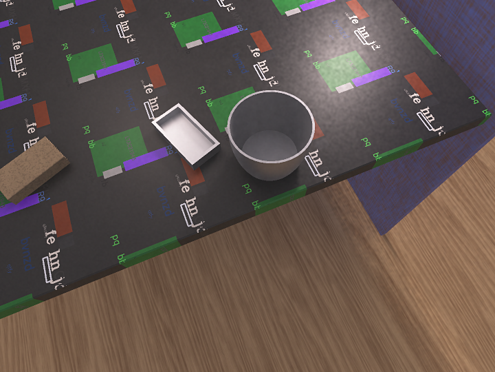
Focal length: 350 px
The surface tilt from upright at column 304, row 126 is 7°.
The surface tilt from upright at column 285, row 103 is 3°.
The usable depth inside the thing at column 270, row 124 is 7.7 cm.
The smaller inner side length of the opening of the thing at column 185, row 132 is 4.5 cm.
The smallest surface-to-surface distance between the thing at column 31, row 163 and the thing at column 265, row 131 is 25.5 cm.
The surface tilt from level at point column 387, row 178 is 90°.
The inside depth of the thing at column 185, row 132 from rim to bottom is 1.3 cm.
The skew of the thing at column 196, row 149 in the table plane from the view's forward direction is 38°.
